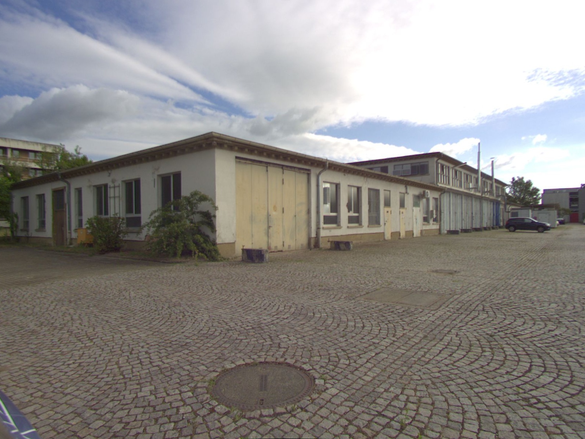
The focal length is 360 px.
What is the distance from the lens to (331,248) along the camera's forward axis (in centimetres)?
1670

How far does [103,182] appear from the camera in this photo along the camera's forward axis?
702 inches

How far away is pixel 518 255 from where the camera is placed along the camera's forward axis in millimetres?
15315

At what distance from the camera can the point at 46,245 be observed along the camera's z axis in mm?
22484

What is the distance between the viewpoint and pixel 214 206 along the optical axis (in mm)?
11758

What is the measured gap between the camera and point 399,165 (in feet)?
117

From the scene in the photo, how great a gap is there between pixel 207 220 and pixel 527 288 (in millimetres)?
9576

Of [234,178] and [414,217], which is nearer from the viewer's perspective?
[234,178]

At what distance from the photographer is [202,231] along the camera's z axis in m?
13.1

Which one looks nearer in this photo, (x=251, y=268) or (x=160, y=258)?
(x=251, y=268)

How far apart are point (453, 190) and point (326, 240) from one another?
23.7 meters

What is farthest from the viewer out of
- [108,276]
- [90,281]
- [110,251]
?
[110,251]

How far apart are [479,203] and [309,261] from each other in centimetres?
4435

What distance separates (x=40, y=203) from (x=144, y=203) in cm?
1339

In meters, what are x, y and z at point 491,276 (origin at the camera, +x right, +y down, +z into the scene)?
(5.16, 1.42, 9.52)

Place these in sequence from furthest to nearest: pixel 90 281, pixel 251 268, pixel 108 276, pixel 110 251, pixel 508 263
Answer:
1. pixel 110 251
2. pixel 508 263
3. pixel 251 268
4. pixel 108 276
5. pixel 90 281

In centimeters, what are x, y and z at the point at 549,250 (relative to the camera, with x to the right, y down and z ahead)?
(1238, 147, 1777)

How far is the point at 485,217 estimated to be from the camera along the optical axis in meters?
52.2

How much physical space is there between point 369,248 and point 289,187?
16.8 ft

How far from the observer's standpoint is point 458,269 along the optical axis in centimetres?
1084

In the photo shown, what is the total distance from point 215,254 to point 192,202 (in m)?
1.89

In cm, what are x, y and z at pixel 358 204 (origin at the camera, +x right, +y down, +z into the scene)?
(389, -84, 2143)

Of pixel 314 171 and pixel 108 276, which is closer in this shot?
pixel 108 276
